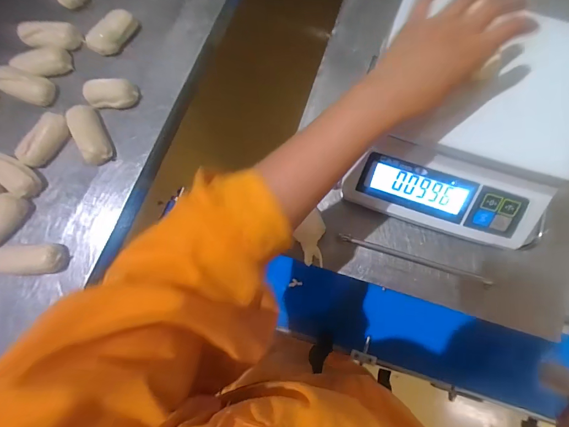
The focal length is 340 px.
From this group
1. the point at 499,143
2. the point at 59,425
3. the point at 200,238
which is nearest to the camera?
the point at 59,425

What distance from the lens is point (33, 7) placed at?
30.96 inches

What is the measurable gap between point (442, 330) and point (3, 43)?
1014 mm

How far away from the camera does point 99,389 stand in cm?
18.9

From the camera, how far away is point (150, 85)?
610mm

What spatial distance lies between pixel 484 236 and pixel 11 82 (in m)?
0.705

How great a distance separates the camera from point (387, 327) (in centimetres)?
63.1

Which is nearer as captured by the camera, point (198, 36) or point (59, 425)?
point (59, 425)

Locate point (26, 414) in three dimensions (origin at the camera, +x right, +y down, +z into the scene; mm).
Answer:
(-109, 86, 168)

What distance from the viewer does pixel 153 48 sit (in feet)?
1.987

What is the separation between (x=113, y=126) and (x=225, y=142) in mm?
272

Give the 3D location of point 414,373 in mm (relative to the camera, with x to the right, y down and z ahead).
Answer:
(250, 301, 621)

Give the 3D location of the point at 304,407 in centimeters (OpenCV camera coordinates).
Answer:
(1.5, 12.7, 22.6)

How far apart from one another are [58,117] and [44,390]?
21.49 inches

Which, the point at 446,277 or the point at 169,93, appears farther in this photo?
the point at 169,93

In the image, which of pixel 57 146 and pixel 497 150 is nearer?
pixel 497 150

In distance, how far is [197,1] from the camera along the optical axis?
1.994 feet

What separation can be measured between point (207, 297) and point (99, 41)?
526 millimetres

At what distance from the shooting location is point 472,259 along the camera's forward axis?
439 mm

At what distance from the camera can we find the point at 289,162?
0.228 metres

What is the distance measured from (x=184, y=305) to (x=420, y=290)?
1.030 ft

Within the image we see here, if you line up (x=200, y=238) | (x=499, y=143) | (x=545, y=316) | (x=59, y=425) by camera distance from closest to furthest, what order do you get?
1. (x=59, y=425)
2. (x=200, y=238)
3. (x=499, y=143)
4. (x=545, y=316)

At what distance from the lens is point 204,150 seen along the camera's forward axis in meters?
0.775
